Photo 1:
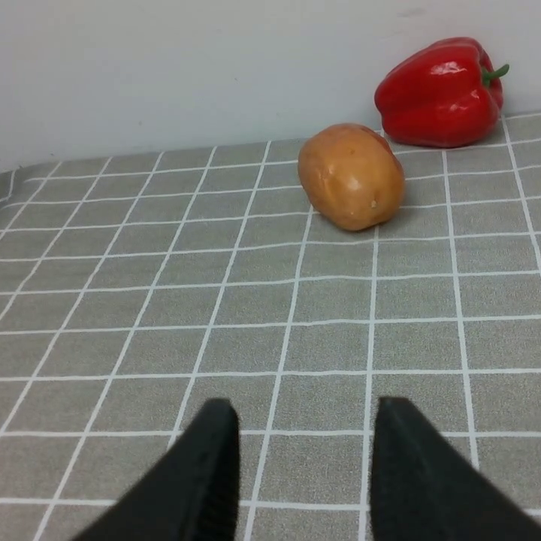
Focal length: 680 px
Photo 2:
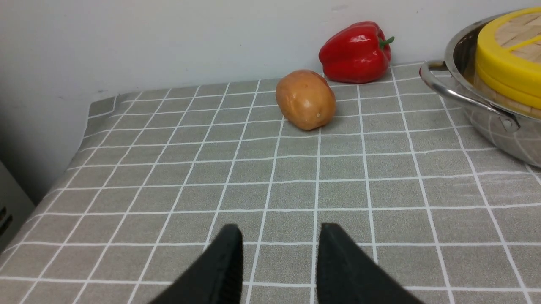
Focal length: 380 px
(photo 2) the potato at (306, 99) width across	6.0 cm
